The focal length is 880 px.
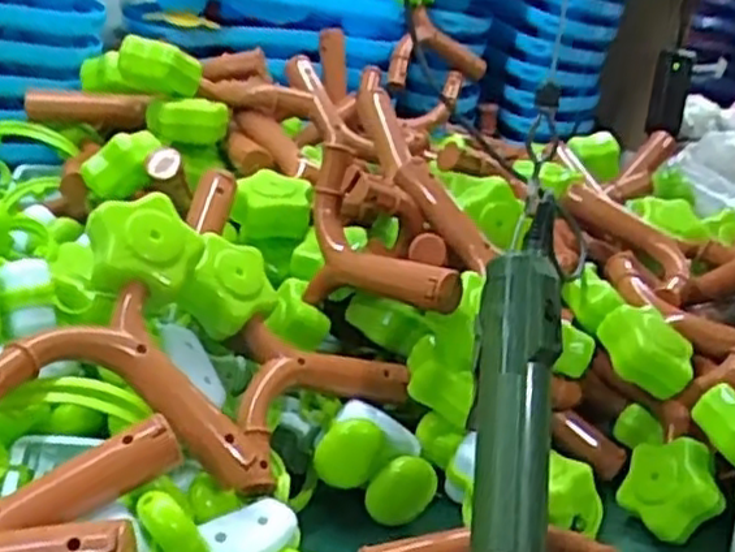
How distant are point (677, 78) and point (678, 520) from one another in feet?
2.110

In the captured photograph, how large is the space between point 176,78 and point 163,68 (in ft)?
0.050

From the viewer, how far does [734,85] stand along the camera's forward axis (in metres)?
1.067

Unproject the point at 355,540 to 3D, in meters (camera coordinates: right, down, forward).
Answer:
(-0.008, 0.174, 0.578)

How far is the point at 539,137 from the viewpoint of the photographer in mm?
1095

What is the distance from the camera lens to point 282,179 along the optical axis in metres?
0.706

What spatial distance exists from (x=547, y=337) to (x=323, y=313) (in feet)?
0.697

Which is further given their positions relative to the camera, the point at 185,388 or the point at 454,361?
the point at 454,361

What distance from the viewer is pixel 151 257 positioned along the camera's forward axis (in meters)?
0.523

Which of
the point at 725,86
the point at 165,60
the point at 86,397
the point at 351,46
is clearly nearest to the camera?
the point at 86,397

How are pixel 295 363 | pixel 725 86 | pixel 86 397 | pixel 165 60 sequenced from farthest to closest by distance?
pixel 725 86
pixel 165 60
pixel 295 363
pixel 86 397

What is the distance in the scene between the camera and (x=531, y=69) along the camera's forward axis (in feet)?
3.288

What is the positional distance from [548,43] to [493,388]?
0.539 metres

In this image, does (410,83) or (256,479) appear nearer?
(256,479)

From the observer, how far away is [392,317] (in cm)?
66.1

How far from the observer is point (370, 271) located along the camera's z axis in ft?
2.017

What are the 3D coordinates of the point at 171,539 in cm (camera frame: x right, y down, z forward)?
(-9.9, 13.3, 44.1)

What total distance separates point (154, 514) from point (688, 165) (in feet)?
2.770

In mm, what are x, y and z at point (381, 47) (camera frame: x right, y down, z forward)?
(15, -247, 954)

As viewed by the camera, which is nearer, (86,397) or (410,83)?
(86,397)

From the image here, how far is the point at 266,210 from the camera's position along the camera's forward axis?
0.678m

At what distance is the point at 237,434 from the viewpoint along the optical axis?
20.08 inches

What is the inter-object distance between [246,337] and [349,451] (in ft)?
0.338
